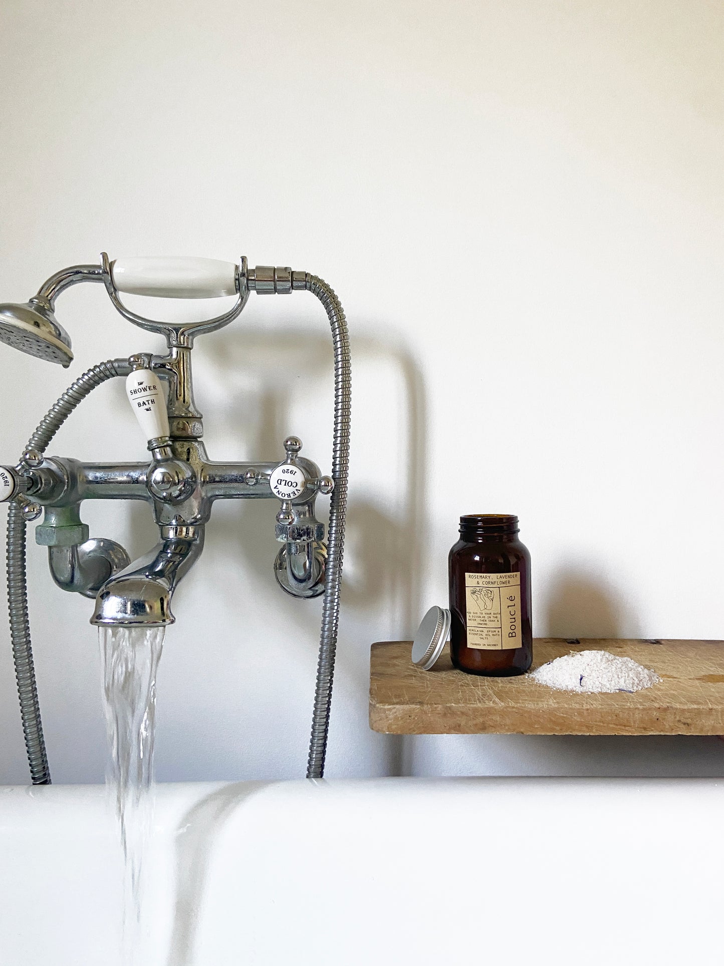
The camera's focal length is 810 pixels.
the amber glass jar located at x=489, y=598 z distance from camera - 0.64m
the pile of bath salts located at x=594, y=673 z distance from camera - 0.64m
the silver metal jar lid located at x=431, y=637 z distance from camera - 0.66m
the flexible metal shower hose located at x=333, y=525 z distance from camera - 0.68m
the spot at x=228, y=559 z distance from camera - 0.79m
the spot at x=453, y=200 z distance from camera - 0.78m
